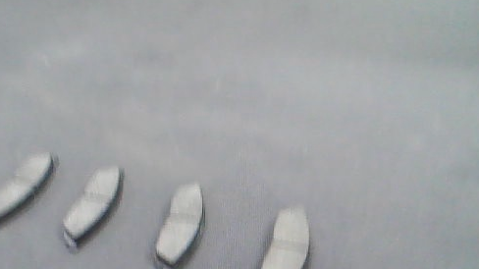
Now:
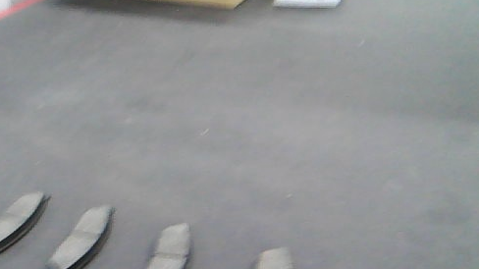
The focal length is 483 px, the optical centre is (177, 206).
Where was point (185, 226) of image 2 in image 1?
[197, 187]
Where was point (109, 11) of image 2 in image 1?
out of view
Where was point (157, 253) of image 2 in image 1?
[170, 216]
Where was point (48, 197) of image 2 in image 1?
[57, 160]
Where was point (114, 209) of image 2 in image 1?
[124, 171]
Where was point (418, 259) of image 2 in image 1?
[441, 218]
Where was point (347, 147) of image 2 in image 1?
[367, 101]
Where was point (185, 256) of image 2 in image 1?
[198, 219]
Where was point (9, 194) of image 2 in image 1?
[18, 157]
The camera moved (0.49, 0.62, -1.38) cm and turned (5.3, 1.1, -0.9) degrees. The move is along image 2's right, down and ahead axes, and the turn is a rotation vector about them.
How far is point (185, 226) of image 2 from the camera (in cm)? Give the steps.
Same point in image 1: (197, 187)
Lens distortion: small
Corrected for the turn = (197, 187) rotated by (-5.3, -1.1, 0.9) degrees = (188, 232)
Disparity in y = 232 − 226 = 6 px, too small to triangulate
Estimated depth ≈ 52.5 cm
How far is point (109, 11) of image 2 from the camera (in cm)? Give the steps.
Same point in image 1: out of view, so can't triangulate
Estimated depth ≈ 114.8 cm
